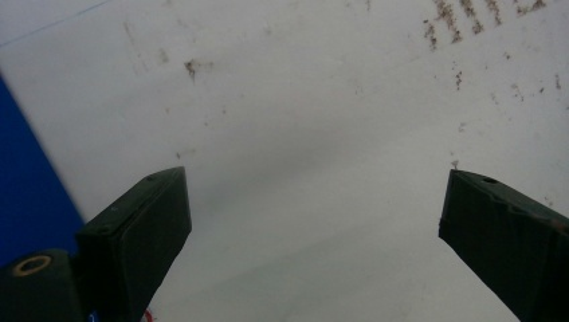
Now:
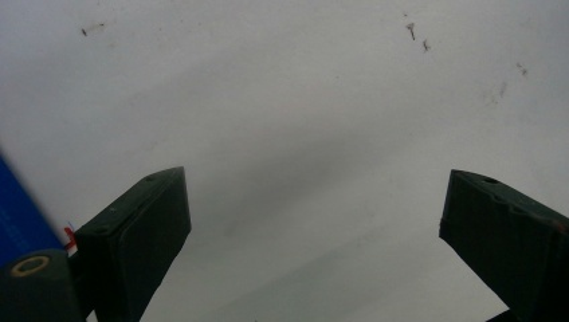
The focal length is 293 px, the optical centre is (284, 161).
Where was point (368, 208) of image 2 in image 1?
[402, 308]
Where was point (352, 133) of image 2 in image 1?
[395, 246]
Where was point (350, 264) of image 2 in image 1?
out of view
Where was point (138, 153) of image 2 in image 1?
[212, 254]
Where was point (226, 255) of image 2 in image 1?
out of view
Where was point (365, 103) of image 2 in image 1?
[409, 223]
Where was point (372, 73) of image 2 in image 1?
[418, 198]
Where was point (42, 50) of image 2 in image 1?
[141, 167]
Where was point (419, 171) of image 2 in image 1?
[450, 279]
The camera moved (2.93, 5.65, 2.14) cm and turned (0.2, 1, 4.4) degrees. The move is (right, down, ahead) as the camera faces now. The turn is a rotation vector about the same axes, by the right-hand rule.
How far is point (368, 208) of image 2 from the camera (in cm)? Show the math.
Same point in image 1: (402, 308)
Lens distortion: small
With the camera's turn undone = (402, 308) rotated by (-0.2, -1, -4.4) degrees = (407, 299)
Shift in y = 299 - 208 = 91 px
Pixels from centre = 299 - 161 = 138 px
Depth = (focal length * move down - pixels from centre * move ahead) / shift = (293 * 5.65 - 138 * 2.14) / 91 = (1655.45 - 295.32) / 91 = 1360.13 / 91 = 14.9 cm
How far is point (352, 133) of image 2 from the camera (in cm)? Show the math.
Same point in image 1: (395, 246)
Lens distortion: small
With the camera's turn undone = (395, 246) rotated by (-0.2, -1, -4.4) degrees = (395, 238)
Shift in y = 238 - 133 = 105 px
Pixels from centre = 238 - 161 = 77 px
Depth = (focal length * move down - pixels from centre * move ahead) / shift = (293 * 5.65 - 77 * 2.14) / 105 = (1655.45 - 164.78) / 105 = 1490.67 / 105 = 14.2 cm
